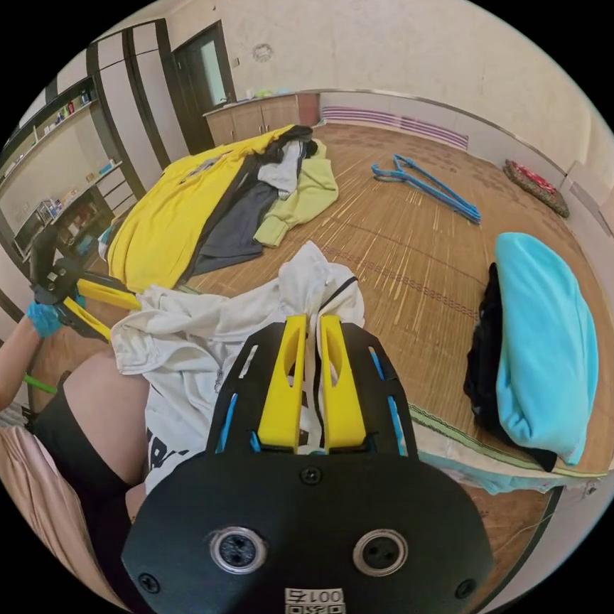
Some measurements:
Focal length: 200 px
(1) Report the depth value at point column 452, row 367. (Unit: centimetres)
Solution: 22.5
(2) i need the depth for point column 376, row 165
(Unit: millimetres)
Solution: 545
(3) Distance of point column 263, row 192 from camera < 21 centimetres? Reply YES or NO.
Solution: NO
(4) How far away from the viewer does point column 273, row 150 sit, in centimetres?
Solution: 45.9
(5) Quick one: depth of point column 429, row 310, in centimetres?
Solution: 27.8
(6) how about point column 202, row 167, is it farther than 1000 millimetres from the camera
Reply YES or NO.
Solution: NO
